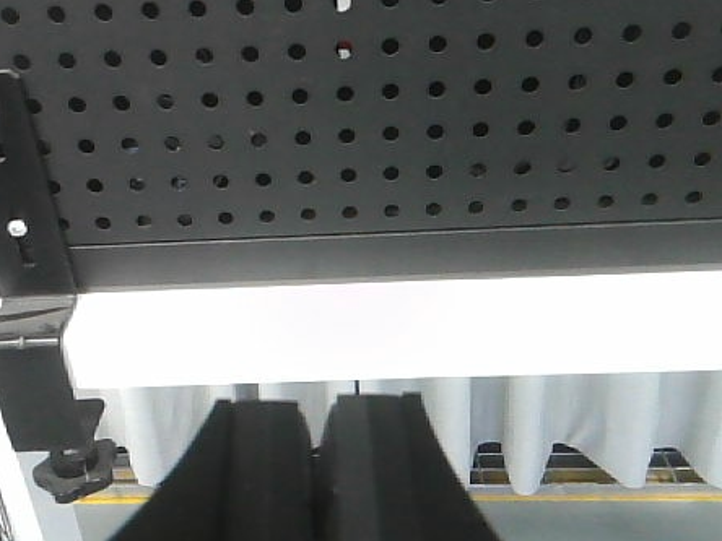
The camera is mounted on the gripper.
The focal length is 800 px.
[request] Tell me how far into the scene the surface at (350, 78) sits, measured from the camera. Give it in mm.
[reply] Its depth is about 274 mm.
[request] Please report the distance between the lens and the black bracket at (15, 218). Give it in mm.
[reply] About 297 mm from the camera.
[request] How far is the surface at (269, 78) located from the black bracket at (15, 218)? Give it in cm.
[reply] approx 11.2 cm
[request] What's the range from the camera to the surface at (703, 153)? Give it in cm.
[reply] About 29.2 cm from the camera.
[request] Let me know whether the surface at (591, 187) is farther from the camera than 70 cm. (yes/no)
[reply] no
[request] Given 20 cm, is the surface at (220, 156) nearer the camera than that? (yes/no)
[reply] no
